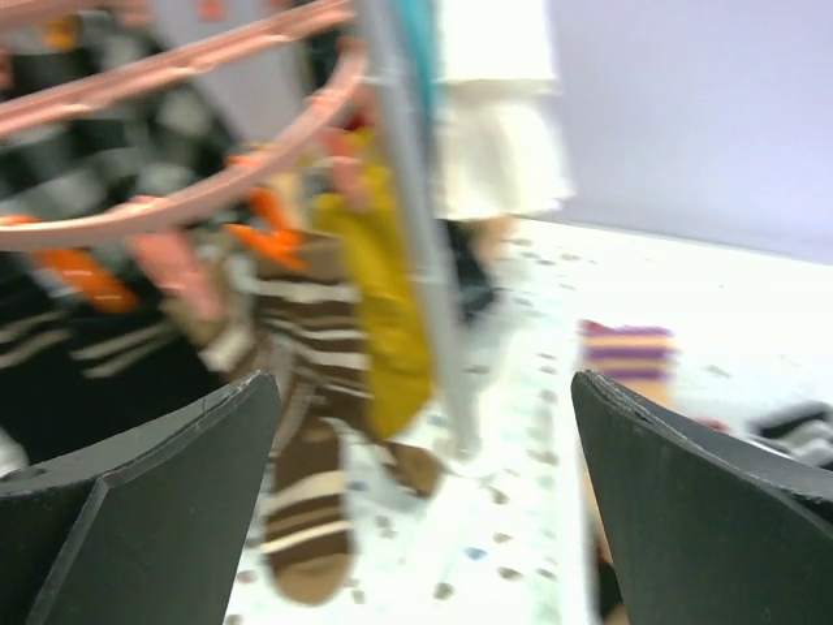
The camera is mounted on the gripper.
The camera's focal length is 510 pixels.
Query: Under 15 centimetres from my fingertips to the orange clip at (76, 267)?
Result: nope
